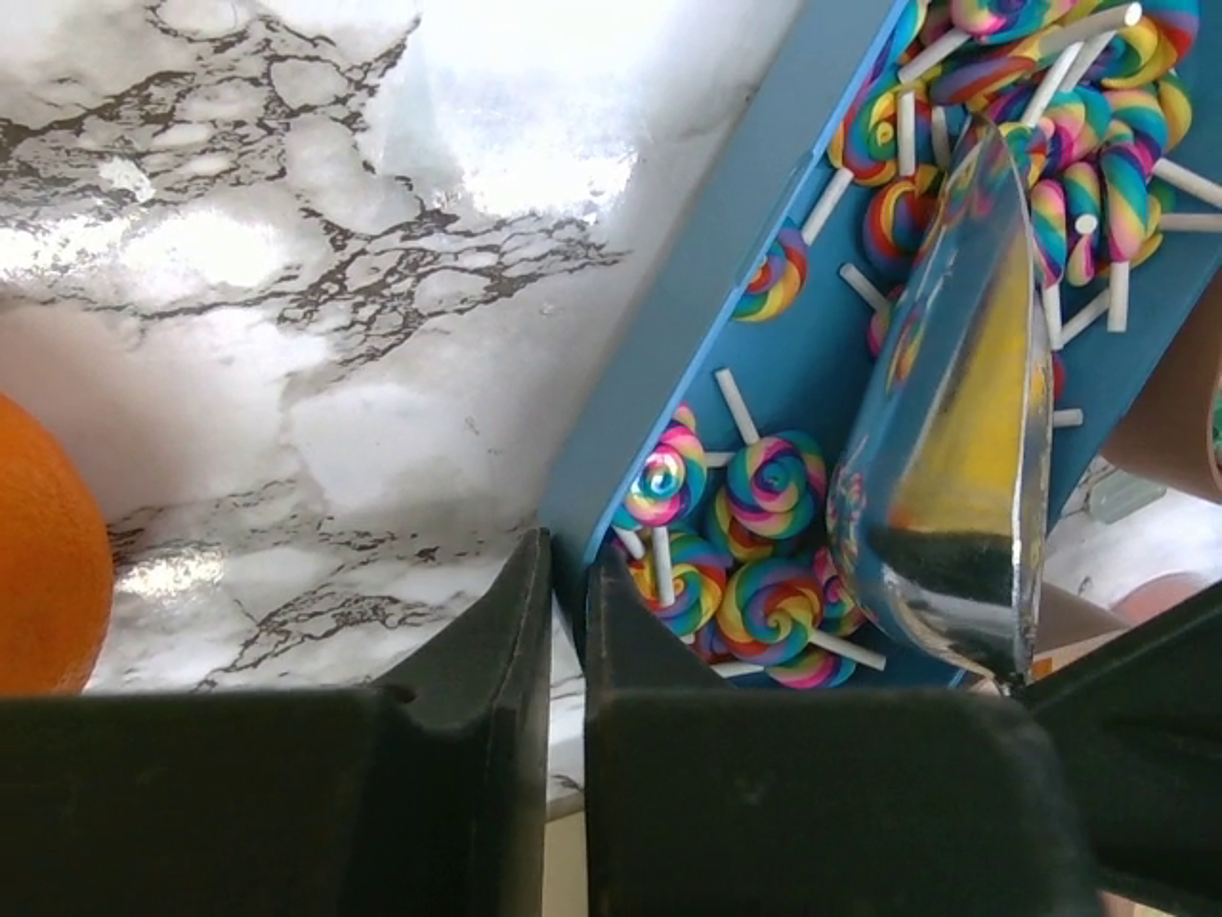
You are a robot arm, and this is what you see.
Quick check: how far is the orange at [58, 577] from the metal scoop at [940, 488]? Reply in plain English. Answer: Straight-line distance, the orange at [58, 577] to the metal scoop at [940, 488]: 13.5 centimeters.
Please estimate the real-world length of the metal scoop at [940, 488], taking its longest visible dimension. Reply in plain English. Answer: At full length, the metal scoop at [940, 488] measures close to 9.4 centimeters.
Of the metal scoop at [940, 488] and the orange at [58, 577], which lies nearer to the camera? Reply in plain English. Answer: Of the metal scoop at [940, 488] and the orange at [58, 577], the camera is closer to the orange.
